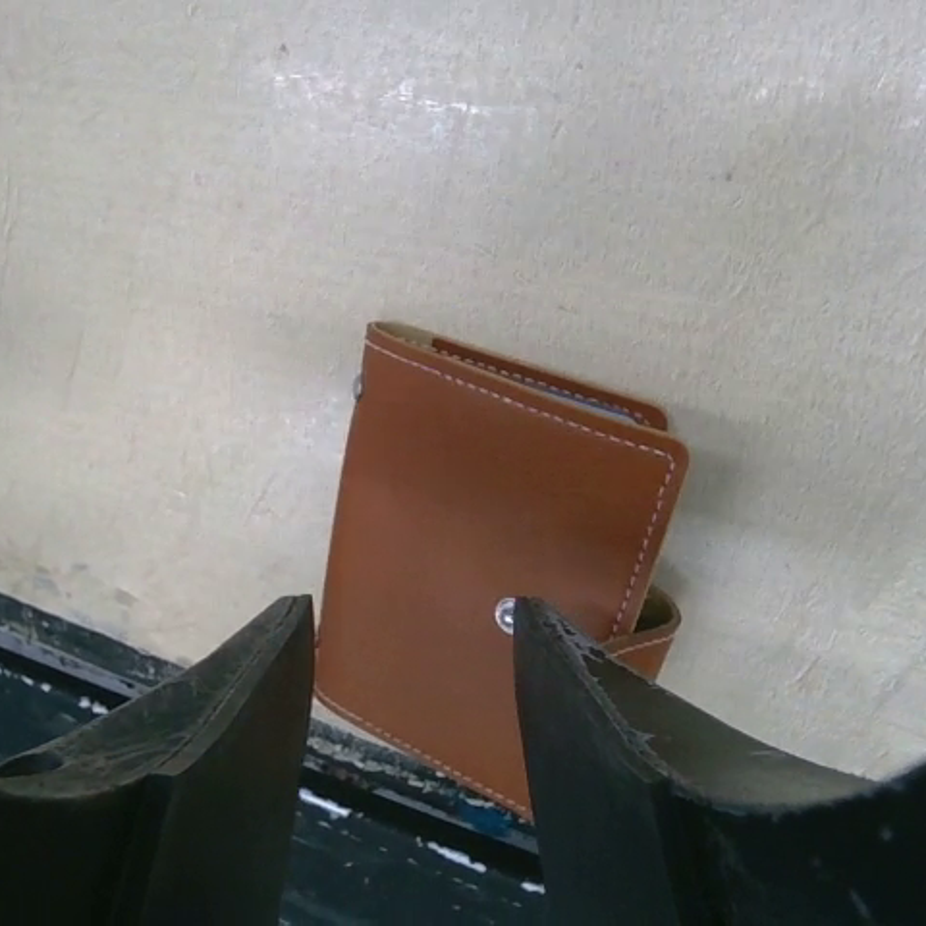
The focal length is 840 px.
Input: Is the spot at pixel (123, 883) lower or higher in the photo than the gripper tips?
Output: lower
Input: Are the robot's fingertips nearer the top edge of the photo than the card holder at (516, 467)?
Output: no
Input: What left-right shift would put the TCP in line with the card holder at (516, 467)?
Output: 0.9 in right
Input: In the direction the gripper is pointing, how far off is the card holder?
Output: 1.7 in
